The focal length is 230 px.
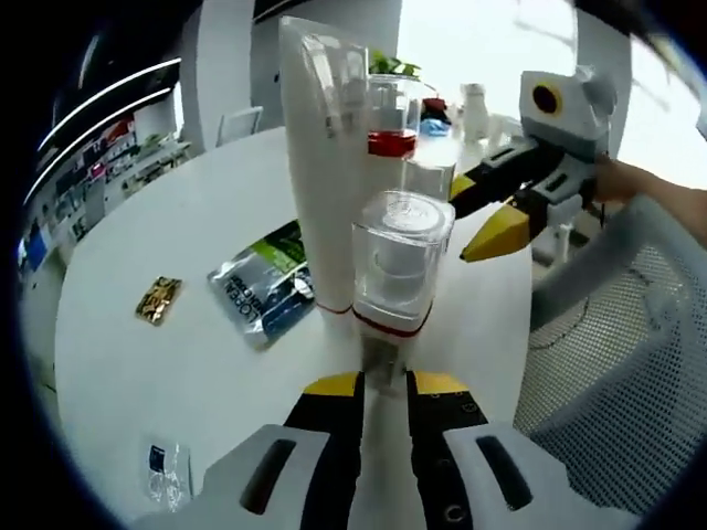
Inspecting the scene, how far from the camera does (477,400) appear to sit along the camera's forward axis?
0.436 feet

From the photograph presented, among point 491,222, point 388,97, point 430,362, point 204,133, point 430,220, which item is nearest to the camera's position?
point 430,220

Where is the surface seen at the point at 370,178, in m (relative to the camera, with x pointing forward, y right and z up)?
(0.118, -0.003, 0.050)

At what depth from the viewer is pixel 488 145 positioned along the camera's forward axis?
2.609 feet

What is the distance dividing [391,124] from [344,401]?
0.457ft

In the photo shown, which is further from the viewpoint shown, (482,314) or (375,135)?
(482,314)

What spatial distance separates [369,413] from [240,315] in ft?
0.433

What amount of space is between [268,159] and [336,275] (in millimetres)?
536

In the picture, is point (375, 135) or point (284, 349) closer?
point (375, 135)

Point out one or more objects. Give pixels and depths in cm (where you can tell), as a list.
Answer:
- red-collared pump bottle (388, 116): 10.9 cm
- clear square cap (396, 271)
- green-and-blue packet (265, 293): 19.1 cm
- tall white tube (327, 166): 8.3 cm
- white desk (166, 275)

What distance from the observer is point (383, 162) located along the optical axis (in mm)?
118

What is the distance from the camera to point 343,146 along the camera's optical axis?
0.281 feet

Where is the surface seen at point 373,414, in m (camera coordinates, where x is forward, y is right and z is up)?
(0.128, -0.002, -0.090)

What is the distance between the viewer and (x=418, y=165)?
110 millimetres

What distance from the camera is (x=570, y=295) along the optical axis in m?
0.168

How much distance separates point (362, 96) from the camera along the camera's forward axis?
8.8cm

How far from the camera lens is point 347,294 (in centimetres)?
13.7

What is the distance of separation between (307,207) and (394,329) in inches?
2.47
